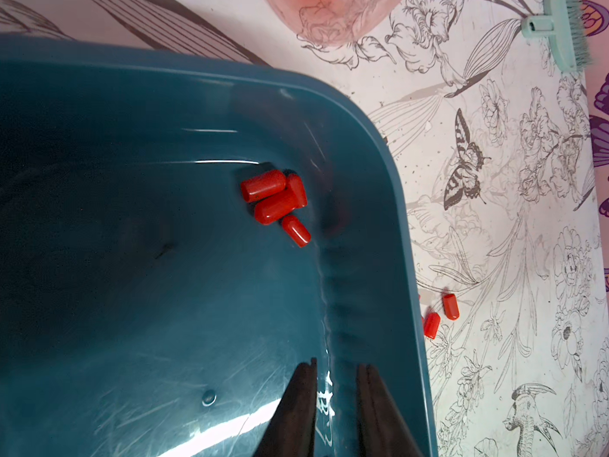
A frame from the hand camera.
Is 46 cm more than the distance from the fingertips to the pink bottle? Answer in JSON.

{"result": true}

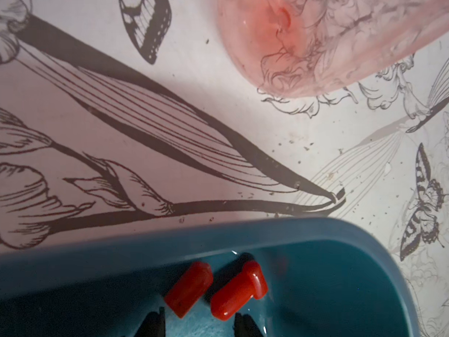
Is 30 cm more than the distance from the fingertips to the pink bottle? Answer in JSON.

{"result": true}

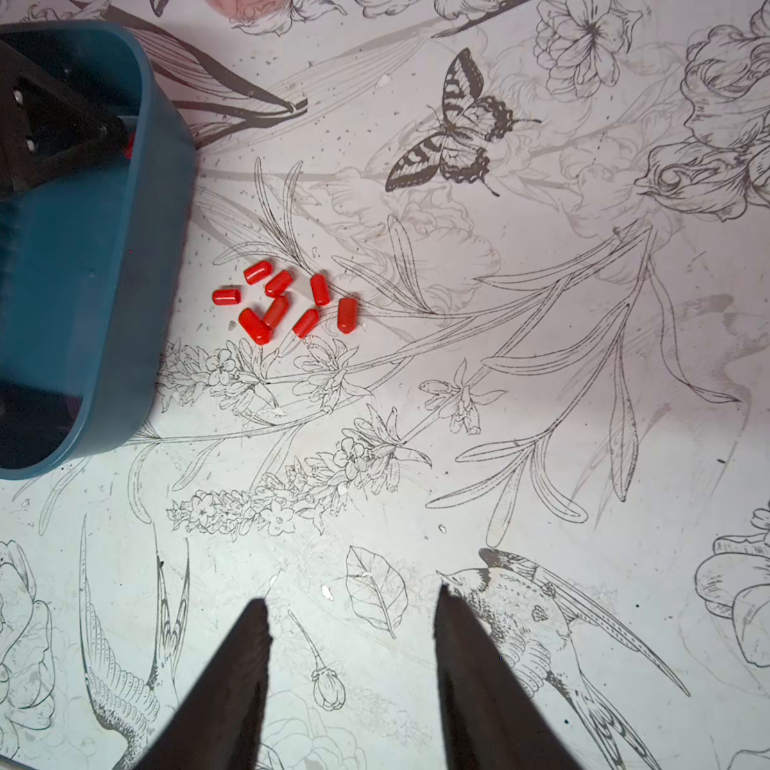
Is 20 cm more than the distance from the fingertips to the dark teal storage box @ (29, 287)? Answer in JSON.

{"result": false}

